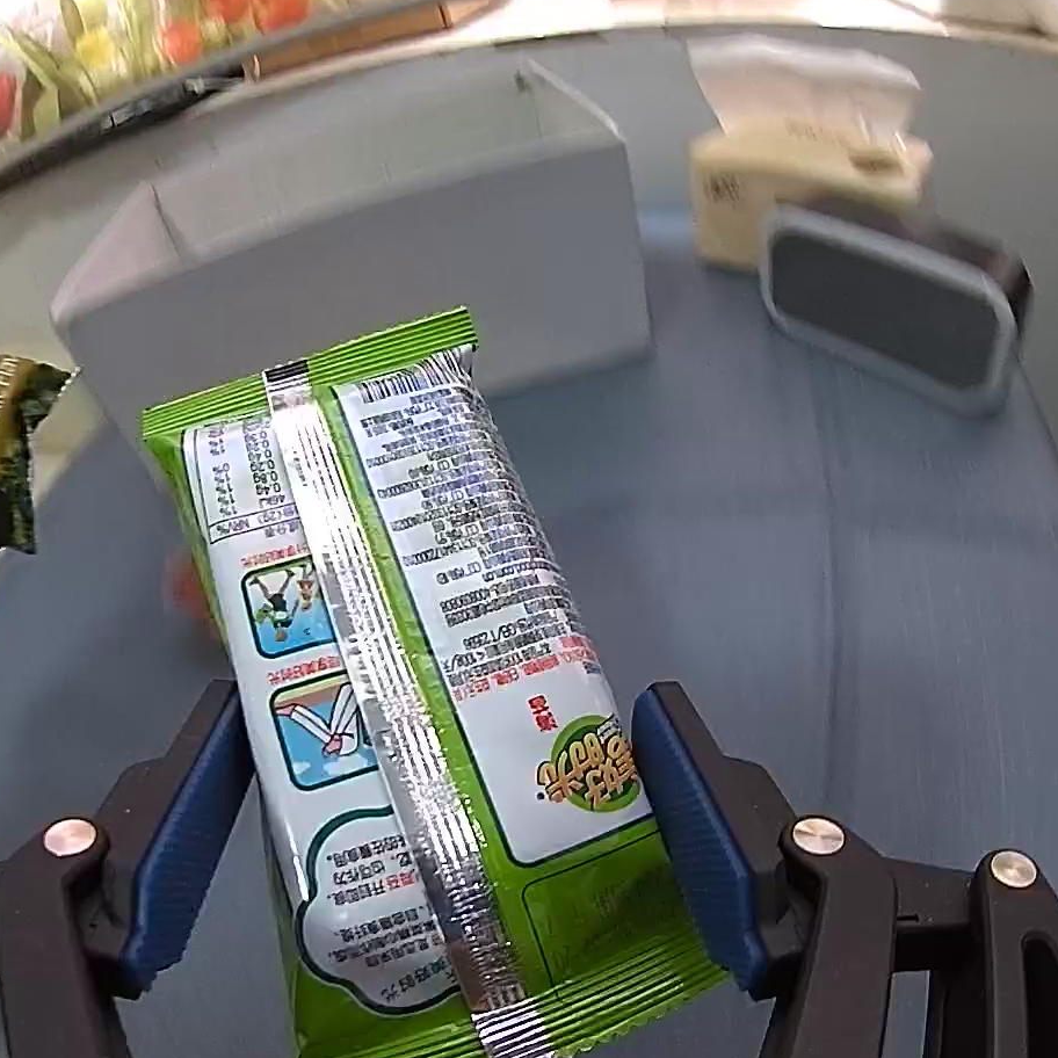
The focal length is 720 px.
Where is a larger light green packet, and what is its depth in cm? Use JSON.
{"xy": [480, 899], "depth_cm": 9.1}
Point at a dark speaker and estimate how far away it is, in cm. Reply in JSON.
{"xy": [905, 297], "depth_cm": 26.2}
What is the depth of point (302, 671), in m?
0.108
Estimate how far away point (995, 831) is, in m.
0.153
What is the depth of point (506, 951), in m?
0.089
